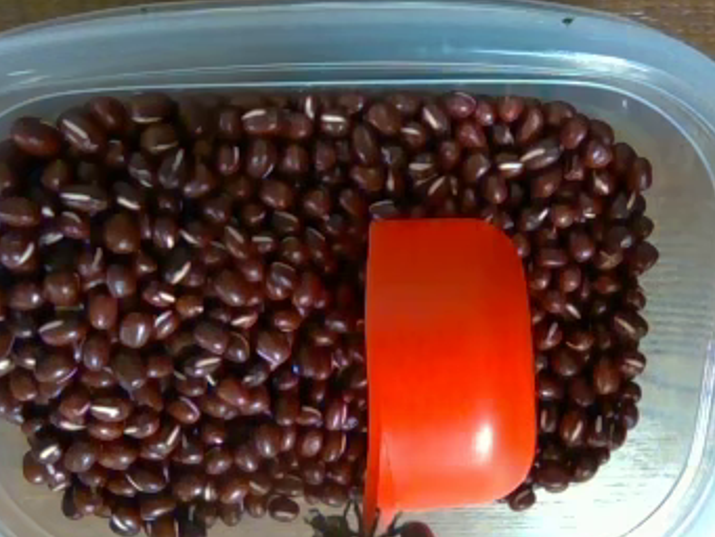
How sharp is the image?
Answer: Slightly soft and low resolution
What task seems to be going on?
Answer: Scooping beans from a container
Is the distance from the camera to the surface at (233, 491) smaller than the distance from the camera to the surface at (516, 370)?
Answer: No
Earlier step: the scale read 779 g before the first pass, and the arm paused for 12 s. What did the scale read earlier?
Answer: The scale read 779 g before the first pass.
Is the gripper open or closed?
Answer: It can't be clearly told, as only a small dark part shows at the bottom edge.
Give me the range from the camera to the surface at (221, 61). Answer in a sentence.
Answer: In this image, the depth of the surface at (221, 61) is roughly 112 millimeters.
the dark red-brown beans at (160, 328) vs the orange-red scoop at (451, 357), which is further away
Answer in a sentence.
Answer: Given the dark red-brown beans at (160, 328) and the orange-red scoop at (451, 357), the farther one from the lens is the dark red-brown beans.
